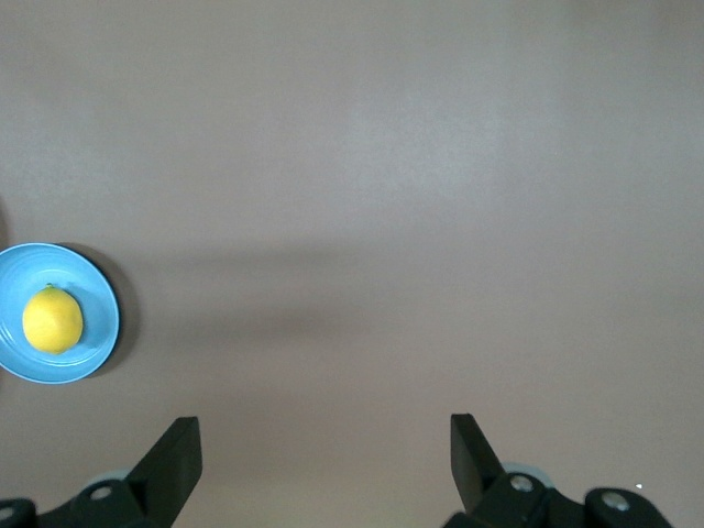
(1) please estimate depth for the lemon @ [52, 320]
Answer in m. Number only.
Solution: 0.539
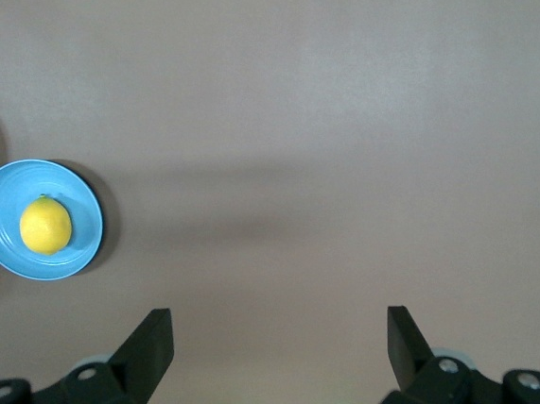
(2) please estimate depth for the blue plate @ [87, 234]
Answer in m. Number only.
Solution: 0.587
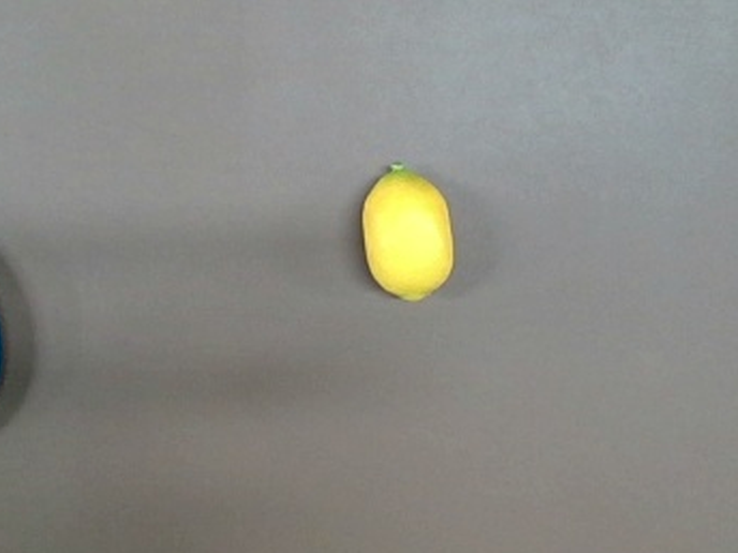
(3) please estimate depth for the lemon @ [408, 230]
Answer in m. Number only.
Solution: 0.537
